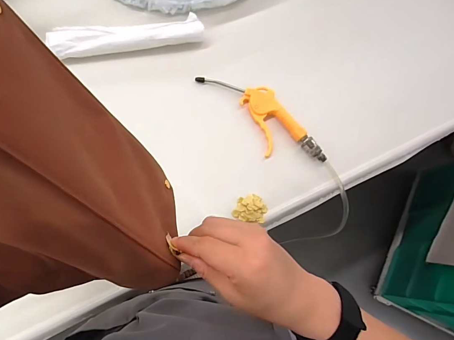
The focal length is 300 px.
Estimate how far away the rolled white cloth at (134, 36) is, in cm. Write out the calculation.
Edges: (46, 46), (204, 27)
Actual span ≈ 30.7 cm
Span in the image = √((204 - 46)² + (46 - 27)²) = 159 px
Depth = focal length × actual span / span in the image = 300 × 30.7 / 159 = 57.9 cm
